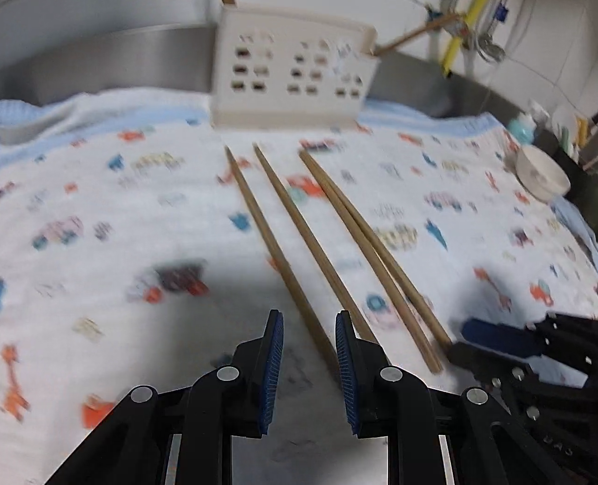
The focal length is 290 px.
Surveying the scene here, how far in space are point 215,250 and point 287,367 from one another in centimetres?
9.0

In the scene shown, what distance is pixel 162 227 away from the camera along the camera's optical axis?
0.626 feet

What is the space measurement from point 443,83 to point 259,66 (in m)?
0.421

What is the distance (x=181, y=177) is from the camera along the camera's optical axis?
9.05 inches

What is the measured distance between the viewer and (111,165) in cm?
22.6

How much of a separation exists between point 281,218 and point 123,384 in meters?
0.160

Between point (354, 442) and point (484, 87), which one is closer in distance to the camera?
point (354, 442)

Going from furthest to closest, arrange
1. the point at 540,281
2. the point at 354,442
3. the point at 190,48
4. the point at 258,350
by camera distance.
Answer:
the point at 190,48 > the point at 540,281 > the point at 354,442 > the point at 258,350

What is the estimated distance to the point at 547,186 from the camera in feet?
1.155

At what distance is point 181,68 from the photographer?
297mm

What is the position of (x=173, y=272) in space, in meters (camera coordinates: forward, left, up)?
(0.169, 0.080, -0.019)

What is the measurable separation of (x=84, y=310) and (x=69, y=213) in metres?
0.097

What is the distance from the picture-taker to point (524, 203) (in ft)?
1.180

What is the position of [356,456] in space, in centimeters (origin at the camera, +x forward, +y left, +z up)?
(11.6, -2.9, -11.1)

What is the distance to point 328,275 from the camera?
0.622 feet

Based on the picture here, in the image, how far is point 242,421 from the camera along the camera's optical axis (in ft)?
0.211

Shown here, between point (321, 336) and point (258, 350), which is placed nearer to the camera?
point (258, 350)

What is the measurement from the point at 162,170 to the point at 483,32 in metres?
0.633

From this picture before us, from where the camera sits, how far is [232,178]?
241 millimetres

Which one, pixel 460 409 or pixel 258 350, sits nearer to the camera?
pixel 460 409

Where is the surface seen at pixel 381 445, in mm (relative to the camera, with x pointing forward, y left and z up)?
(121, -43, -109)

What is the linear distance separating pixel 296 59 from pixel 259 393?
0.299 meters

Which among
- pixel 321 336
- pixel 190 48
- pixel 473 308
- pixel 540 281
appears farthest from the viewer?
pixel 190 48
